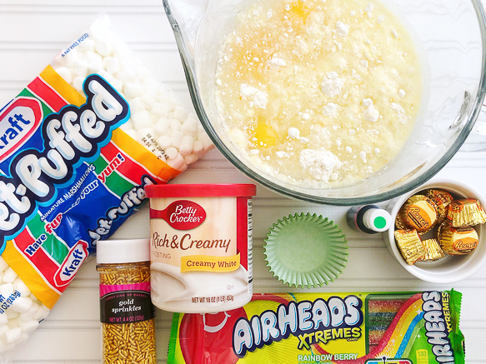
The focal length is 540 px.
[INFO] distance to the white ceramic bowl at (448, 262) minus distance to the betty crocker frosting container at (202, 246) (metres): 0.062
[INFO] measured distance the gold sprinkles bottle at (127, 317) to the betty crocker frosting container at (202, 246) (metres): 0.090
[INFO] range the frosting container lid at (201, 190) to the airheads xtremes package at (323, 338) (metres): 0.172
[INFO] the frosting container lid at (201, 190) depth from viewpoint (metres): 0.400
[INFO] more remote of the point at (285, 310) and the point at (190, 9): point at (285, 310)
